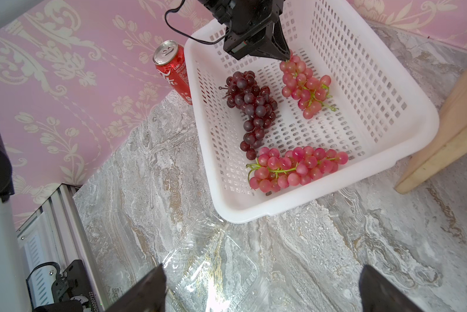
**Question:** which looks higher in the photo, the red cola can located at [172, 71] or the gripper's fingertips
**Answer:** The red cola can located at [172, 71]

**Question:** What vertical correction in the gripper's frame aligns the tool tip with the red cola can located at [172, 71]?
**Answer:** 69 millimeters up

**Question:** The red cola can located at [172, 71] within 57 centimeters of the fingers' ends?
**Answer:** Yes

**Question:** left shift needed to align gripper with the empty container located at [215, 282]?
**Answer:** Yes

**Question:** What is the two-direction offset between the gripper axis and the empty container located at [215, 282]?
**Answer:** 71 millimeters left and 209 millimeters down

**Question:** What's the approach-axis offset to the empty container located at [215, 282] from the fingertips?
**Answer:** 141 millimeters

